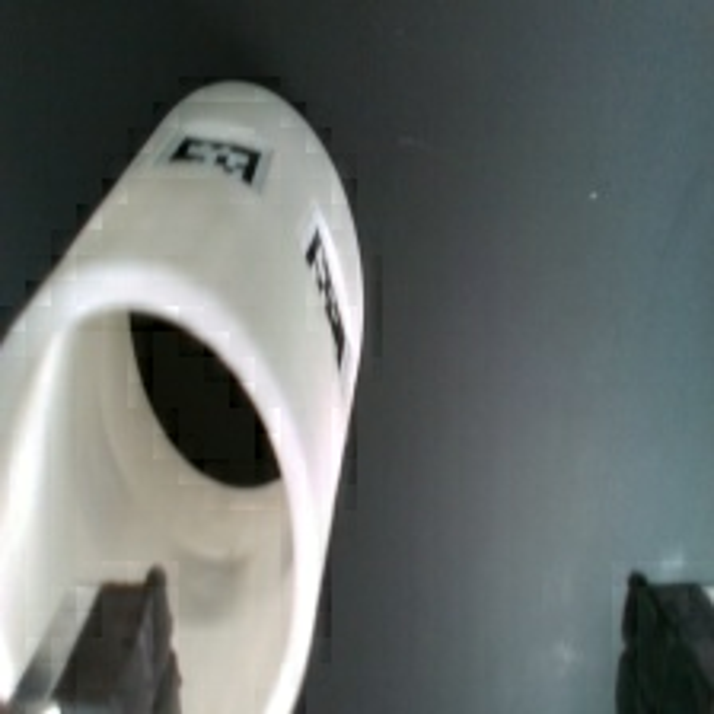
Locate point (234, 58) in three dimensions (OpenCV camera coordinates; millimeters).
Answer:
(-44, -57, 174)

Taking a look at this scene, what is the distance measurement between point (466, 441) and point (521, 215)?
0.05 m

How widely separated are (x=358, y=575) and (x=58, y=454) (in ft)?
0.39

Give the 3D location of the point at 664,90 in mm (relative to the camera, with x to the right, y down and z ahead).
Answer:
(109, -53, 183)

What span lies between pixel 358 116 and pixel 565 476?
4.58 inches

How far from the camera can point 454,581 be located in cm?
21.1

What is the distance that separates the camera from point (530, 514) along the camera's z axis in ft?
0.68

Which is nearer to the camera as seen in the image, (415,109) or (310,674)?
(415,109)

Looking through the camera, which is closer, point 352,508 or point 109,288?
point 109,288

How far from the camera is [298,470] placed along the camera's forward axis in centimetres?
9.0

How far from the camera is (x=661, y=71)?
0.18 metres

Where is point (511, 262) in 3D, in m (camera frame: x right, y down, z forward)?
(0.056, -0.019, 0.190)

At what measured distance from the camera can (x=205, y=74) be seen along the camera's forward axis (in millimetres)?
174

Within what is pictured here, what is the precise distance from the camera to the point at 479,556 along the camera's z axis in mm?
210

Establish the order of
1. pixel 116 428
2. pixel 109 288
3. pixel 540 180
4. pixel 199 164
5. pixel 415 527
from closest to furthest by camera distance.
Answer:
pixel 109 288
pixel 199 164
pixel 116 428
pixel 540 180
pixel 415 527

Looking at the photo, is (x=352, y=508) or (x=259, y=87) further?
(x=352, y=508)

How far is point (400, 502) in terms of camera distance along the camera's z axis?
20.4cm

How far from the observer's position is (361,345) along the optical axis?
19.2 centimetres

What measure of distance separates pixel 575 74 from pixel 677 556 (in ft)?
0.41

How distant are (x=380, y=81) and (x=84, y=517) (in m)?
0.12

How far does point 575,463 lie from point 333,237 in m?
0.12

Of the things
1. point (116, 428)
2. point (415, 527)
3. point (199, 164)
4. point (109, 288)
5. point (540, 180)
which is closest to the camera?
point (109, 288)

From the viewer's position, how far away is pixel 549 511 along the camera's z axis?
0.21m
